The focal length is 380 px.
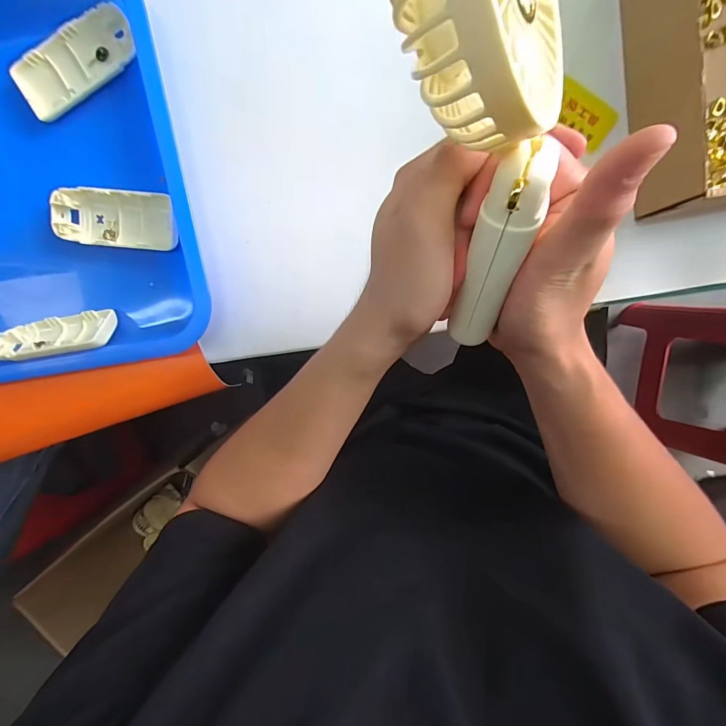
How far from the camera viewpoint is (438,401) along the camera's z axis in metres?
0.487

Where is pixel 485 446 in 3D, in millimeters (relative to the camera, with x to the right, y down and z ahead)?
(133, 90, 401)

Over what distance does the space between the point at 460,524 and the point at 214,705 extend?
21.3 centimetres

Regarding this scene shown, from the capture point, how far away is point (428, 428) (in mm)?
434

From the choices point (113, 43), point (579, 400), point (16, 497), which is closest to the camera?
point (579, 400)

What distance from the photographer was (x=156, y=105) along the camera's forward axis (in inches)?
11.76

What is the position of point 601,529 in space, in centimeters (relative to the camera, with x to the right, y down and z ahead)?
(18.2, 12.7, 28.0)

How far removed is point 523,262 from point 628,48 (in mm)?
267

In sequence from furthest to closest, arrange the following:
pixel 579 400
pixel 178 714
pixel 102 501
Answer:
1. pixel 102 501
2. pixel 579 400
3. pixel 178 714

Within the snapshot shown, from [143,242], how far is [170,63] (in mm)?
155

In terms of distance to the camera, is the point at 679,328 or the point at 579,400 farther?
the point at 679,328

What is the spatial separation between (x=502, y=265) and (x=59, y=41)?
404mm

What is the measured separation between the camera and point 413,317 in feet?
0.649

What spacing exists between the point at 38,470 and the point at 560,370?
79.2cm

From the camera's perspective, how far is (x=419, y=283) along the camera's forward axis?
0.622 feet

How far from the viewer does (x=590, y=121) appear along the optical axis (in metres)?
0.313

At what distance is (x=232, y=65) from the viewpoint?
0.385 meters

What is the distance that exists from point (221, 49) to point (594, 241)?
408 mm

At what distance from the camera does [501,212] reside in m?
0.165

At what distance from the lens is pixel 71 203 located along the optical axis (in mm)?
333

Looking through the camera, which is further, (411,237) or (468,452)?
(468,452)

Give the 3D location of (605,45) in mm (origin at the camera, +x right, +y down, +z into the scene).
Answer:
(207, -269, 326)

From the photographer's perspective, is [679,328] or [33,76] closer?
[33,76]
